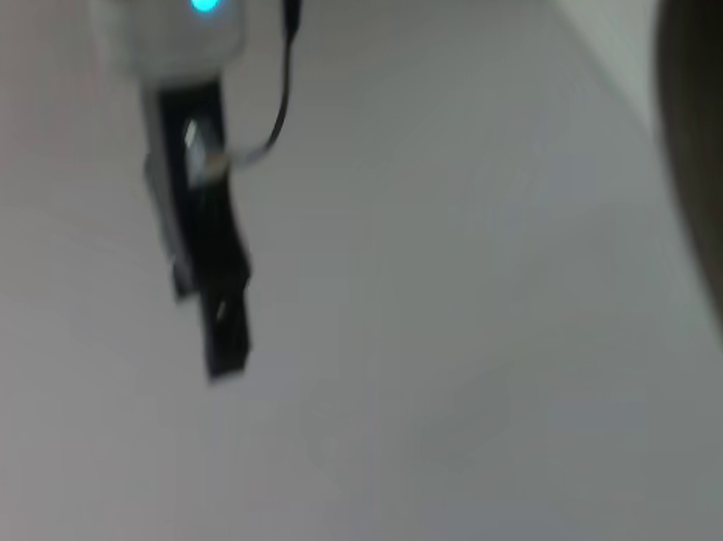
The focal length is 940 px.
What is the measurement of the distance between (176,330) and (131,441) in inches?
2.97

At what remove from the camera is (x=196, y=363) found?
603 millimetres

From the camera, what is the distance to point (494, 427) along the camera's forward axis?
0.557m

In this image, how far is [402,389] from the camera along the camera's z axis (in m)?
0.576

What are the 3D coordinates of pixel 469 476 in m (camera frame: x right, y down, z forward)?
(0.062, 0.119, 0.546)

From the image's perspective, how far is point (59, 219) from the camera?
2.146 ft

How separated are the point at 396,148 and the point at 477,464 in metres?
0.224

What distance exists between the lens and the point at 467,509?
0.538 meters

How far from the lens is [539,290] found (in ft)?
1.940

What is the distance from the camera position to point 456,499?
54.2cm

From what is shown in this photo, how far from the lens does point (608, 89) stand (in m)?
0.646

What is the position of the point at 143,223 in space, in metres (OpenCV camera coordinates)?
(-0.150, -0.032, 0.646)

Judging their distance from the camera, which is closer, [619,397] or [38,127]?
[619,397]

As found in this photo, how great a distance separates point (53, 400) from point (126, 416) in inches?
1.99

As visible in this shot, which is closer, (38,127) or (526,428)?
(526,428)

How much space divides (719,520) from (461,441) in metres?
0.143

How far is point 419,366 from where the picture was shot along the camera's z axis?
0.581 meters

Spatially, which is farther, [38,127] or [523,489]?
[38,127]

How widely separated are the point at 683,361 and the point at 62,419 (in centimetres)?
38.1

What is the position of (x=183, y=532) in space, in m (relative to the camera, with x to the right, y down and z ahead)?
(-0.105, 0.156, 0.558)

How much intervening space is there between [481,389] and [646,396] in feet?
0.307
